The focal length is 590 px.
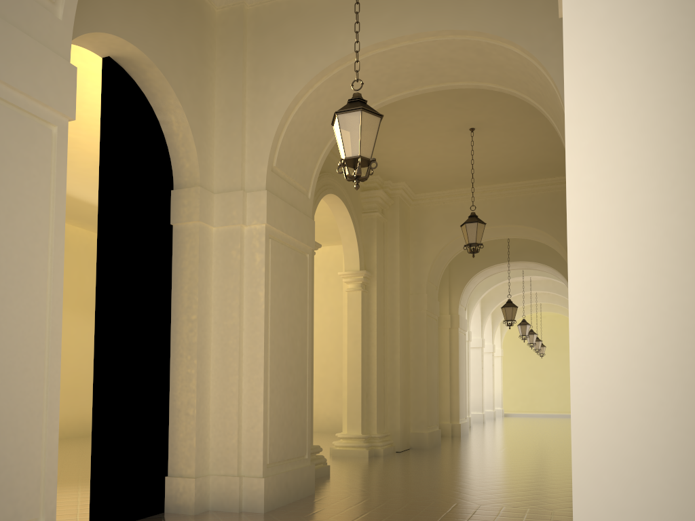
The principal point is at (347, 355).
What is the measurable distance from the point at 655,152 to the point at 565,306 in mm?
30630

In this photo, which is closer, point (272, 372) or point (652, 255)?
point (652, 255)

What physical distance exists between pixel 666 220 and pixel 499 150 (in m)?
11.7

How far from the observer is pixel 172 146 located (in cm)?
741

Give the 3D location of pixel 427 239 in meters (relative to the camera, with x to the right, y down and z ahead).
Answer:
(2.08, -3.01, 15.48)

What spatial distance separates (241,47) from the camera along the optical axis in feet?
25.0

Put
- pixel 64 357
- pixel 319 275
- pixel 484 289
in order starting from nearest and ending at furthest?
pixel 64 357 < pixel 319 275 < pixel 484 289

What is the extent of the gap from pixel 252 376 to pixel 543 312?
30.5 metres

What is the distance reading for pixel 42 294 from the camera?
4.33 m

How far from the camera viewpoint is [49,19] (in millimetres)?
4418

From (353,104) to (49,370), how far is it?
3.36m

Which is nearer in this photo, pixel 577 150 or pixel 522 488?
pixel 577 150

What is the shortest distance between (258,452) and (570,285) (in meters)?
5.90

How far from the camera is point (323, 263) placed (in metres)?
21.5

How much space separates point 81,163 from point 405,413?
9.68 metres

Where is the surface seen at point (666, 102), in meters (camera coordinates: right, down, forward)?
(0.97, -0.77, 1.81)

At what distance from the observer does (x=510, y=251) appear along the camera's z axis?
62.7ft

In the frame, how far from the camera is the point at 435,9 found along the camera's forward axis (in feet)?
22.4

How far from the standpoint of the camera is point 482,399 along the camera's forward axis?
28.1 m

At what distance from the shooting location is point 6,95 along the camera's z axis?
13.4 ft

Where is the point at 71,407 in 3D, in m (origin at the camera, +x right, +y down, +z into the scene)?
(-8.66, 1.64, 18.65)

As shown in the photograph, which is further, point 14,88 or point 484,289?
point 484,289

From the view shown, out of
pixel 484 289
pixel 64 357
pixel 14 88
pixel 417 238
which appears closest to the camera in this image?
pixel 14 88
